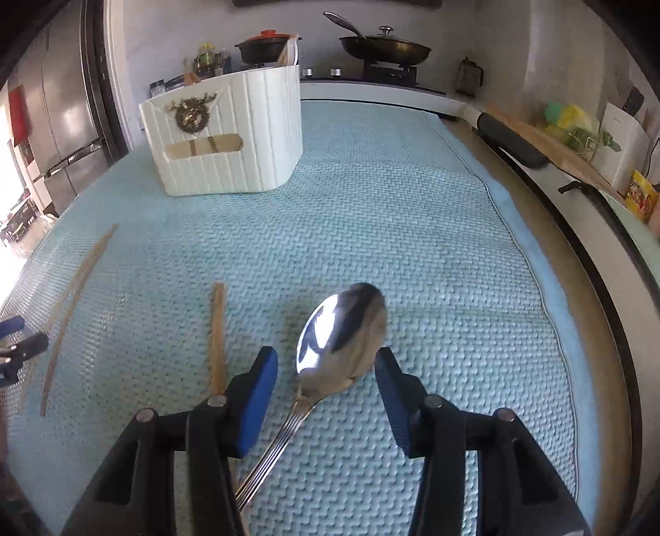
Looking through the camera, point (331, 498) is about 87 mm away.
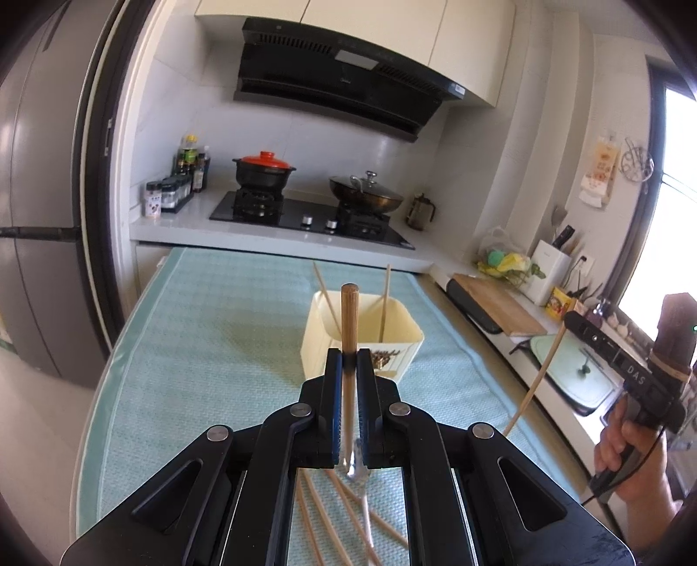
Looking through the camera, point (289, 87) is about 866 mm away.
